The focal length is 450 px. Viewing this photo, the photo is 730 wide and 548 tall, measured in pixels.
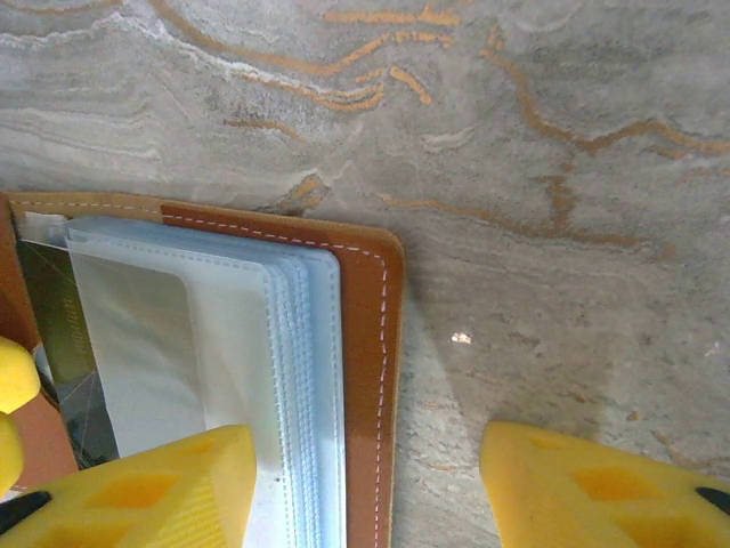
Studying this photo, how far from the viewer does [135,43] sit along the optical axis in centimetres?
9.1

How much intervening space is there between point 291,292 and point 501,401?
46 mm

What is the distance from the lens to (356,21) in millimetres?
73

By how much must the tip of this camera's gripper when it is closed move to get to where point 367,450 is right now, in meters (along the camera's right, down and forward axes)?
(-0.001, 0.002, 0.002)

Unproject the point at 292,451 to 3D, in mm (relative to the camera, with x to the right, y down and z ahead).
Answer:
(-15, 36, 91)

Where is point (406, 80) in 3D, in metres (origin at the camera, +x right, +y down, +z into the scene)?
(0.007, -0.032, 0.074)

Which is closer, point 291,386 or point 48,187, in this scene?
point 291,386

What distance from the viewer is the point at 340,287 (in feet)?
0.272

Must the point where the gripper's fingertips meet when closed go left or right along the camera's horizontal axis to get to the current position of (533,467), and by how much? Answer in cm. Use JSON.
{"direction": "right", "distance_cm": 2.5}

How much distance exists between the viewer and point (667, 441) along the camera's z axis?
3.09 inches

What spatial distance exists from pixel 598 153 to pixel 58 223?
11.3cm

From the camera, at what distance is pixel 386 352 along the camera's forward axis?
0.085 meters

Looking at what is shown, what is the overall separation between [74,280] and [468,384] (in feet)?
0.296

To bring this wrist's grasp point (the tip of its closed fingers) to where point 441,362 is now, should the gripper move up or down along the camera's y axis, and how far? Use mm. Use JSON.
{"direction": "up", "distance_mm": 18}

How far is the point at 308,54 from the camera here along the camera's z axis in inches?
3.08

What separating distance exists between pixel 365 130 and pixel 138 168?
0.187 ft

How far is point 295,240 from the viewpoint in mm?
84

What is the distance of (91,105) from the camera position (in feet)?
0.330

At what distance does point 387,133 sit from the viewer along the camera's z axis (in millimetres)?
78

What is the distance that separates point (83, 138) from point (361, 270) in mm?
78

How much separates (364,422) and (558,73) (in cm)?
7.3

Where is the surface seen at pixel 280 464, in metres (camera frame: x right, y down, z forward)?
(-0.018, 0.039, 0.091)

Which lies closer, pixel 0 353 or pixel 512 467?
pixel 512 467

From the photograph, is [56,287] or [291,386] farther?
[56,287]

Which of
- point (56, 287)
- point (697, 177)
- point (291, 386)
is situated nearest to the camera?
point (697, 177)

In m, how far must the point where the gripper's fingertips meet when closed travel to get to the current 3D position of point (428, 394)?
0.016

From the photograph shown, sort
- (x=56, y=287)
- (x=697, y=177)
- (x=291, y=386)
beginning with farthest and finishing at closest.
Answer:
(x=56, y=287) > (x=291, y=386) > (x=697, y=177)
